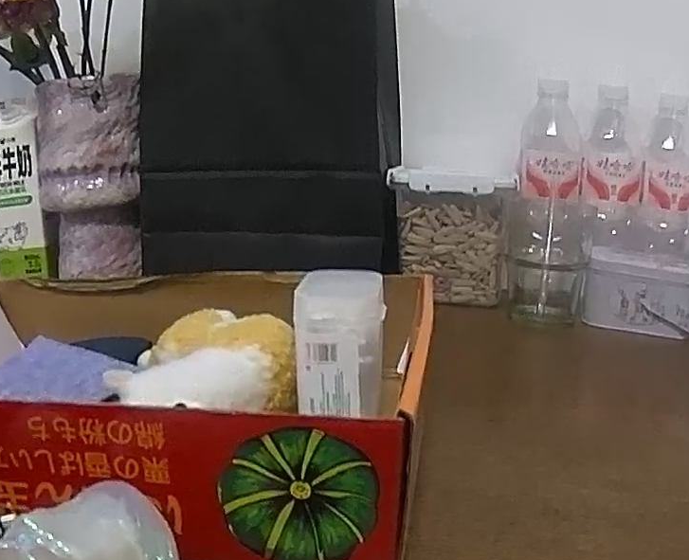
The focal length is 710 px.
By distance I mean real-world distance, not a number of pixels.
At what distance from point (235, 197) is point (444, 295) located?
228 mm

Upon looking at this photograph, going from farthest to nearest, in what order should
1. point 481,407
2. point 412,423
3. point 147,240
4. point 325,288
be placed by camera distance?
point 147,240 > point 481,407 > point 325,288 > point 412,423

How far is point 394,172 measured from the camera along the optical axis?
675 mm

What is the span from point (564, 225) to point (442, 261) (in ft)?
0.404

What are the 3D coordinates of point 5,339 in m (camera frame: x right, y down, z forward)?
(-0.257, 0.036, 0.495)

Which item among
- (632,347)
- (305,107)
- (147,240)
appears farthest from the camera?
(147,240)

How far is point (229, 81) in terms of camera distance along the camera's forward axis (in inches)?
27.18

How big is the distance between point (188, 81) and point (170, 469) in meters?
0.536

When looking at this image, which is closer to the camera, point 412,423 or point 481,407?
point 412,423

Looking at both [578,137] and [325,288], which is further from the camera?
[578,137]

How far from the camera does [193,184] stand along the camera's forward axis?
28.29 inches

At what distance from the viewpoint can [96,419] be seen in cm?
25.1

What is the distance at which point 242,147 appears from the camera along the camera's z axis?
0.699 m

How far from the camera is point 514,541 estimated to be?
0.289m

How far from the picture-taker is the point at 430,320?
0.358 metres

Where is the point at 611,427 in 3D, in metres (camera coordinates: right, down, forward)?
(0.166, 0.084, 0.407)

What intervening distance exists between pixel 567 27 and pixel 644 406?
1.459ft

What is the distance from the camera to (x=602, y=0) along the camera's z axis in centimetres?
68.6

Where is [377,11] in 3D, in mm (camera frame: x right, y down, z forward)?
(33, -257, 635)

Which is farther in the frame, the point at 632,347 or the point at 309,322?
the point at 632,347

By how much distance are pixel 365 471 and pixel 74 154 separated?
0.609 m

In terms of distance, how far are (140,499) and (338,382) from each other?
0.157 meters

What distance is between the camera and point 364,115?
2.160ft
